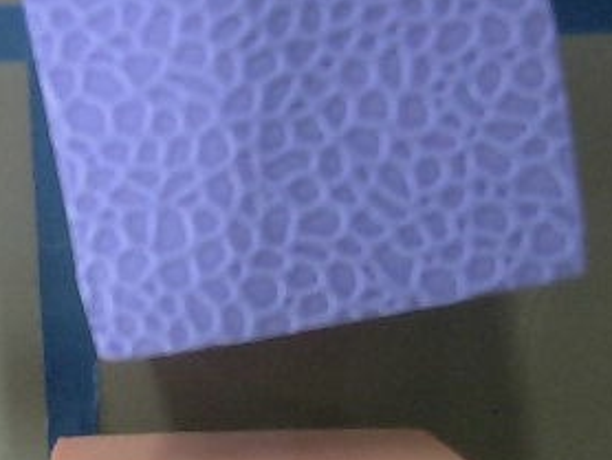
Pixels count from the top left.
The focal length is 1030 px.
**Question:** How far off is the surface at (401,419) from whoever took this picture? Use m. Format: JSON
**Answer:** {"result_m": 0.189}

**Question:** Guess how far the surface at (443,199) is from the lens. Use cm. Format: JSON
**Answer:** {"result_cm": 12.3}

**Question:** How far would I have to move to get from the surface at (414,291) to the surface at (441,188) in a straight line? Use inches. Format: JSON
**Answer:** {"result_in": 0.5}

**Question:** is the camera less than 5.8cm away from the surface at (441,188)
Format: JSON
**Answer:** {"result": false}

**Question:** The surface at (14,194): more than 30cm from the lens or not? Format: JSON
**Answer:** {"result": false}

